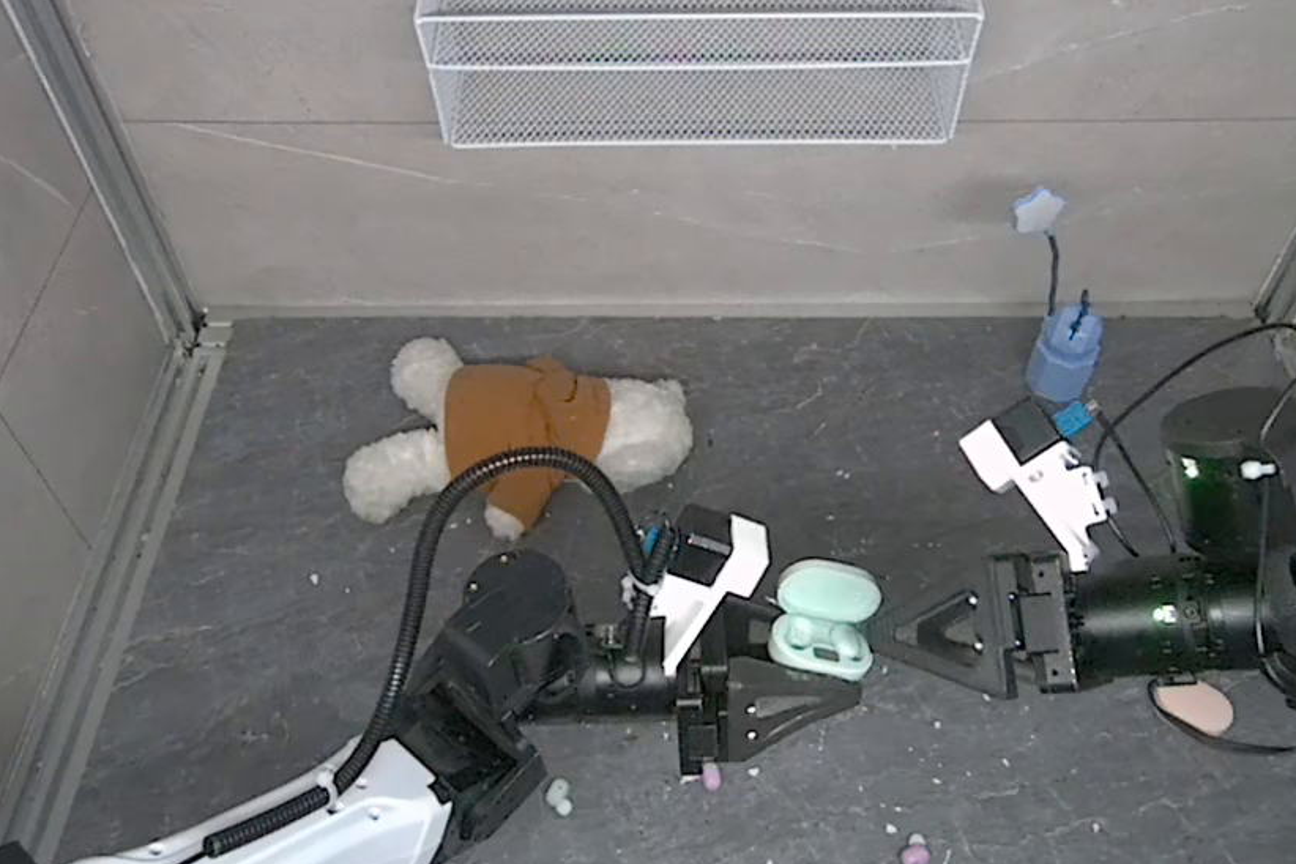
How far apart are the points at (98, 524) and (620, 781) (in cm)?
59.5
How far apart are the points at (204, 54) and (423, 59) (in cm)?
26.7
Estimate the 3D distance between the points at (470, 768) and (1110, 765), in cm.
56.1
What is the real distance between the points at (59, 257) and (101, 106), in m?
0.144
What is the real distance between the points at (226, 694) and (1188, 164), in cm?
101.2
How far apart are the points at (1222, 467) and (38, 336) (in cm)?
95.5
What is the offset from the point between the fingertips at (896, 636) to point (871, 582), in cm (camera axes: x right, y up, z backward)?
-0.8, 2.4, -3.5
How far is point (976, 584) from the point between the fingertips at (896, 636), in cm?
9.2
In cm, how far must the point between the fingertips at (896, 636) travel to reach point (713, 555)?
11.3
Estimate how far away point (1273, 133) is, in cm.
110.6
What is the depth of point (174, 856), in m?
0.484
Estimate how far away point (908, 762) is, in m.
0.920
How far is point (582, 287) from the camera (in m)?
1.250
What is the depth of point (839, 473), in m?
1.102
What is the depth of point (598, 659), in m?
0.640
